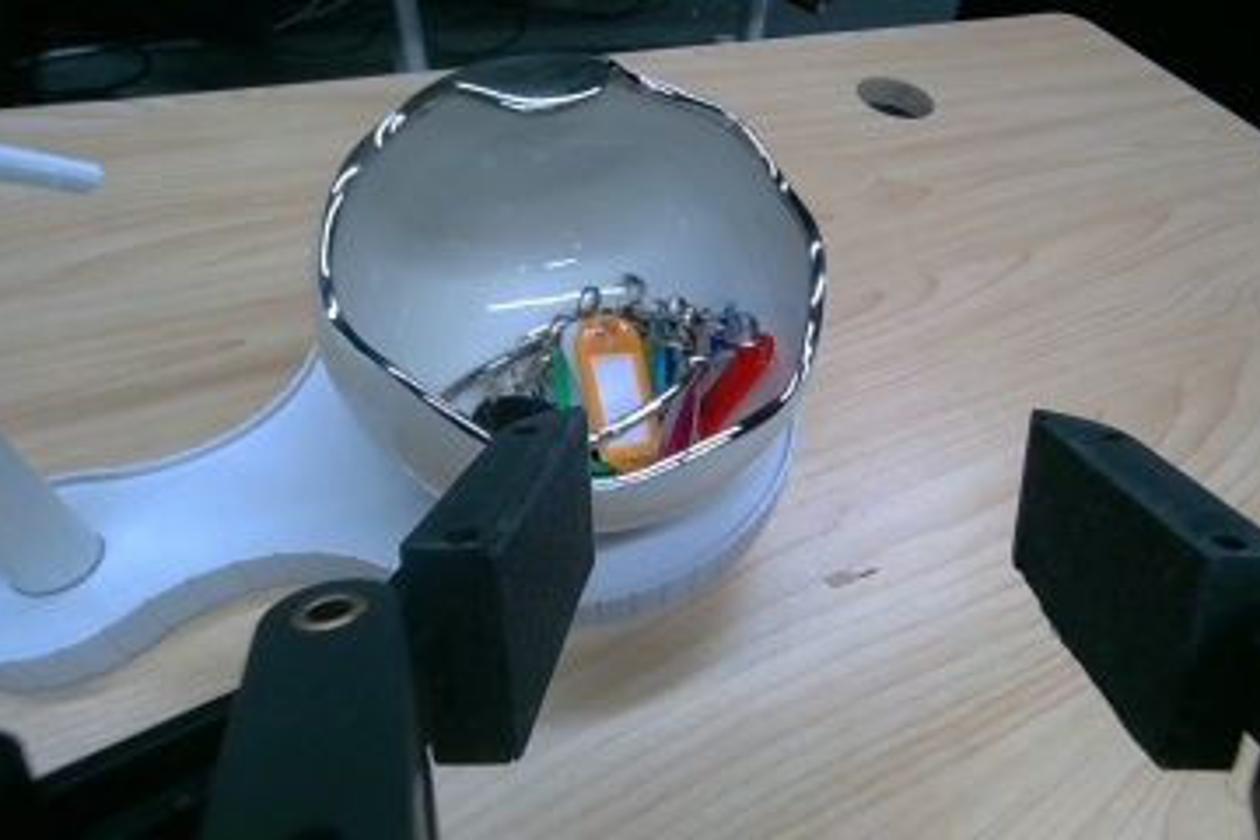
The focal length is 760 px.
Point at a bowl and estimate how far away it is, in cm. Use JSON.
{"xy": [572, 243], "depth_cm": 26.0}
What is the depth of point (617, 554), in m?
0.228
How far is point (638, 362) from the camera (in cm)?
22.9
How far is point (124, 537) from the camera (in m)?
0.209
